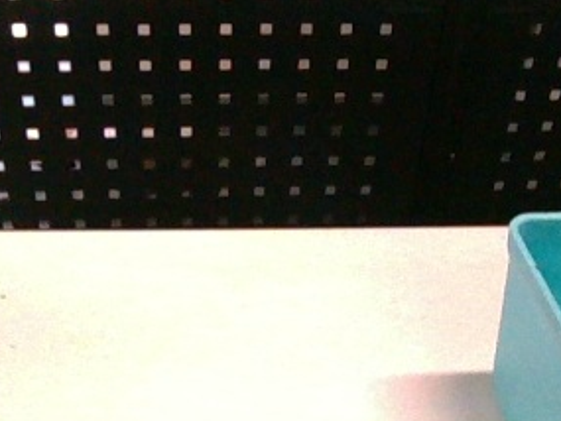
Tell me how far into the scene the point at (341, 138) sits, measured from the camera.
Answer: The camera is 31.7 in from the point at (341, 138).
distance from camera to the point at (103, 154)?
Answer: I'd say 30.7 in.
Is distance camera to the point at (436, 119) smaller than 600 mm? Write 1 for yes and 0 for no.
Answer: 0
